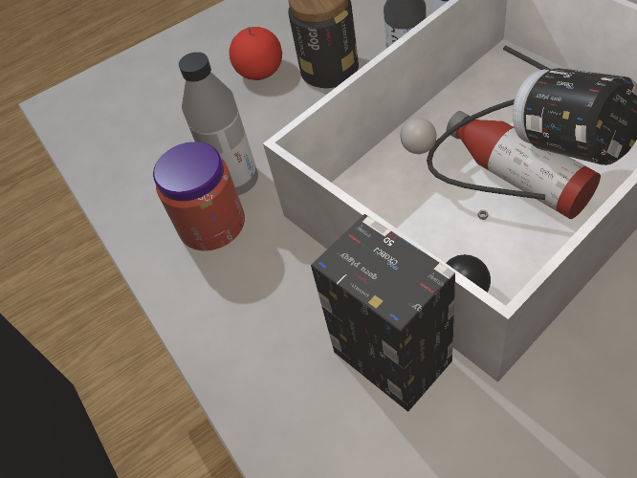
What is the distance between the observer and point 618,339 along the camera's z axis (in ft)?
2.123

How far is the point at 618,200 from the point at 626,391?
0.173 metres

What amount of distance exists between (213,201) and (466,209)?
0.274 metres

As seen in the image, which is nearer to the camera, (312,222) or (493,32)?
(312,222)

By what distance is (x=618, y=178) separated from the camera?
0.751m

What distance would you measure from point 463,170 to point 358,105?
0.144m

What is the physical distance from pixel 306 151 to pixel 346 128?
0.199 ft

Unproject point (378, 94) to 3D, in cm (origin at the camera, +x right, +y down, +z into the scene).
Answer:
(6.7, -16.3, 77.3)

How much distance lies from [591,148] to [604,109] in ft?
0.121

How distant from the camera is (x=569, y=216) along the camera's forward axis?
711 millimetres

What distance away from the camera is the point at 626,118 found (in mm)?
639

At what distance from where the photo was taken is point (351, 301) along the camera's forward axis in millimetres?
543

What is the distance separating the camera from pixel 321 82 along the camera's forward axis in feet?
2.919

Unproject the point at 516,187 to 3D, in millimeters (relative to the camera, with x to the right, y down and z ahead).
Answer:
(221, -57, 763)

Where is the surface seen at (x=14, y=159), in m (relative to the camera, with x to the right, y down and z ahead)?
(-0.832, -0.219, 1.901)

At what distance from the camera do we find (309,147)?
29.02 inches

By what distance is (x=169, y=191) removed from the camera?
69.6 cm

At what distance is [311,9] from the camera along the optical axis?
0.810 metres

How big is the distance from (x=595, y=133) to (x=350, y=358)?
306 millimetres
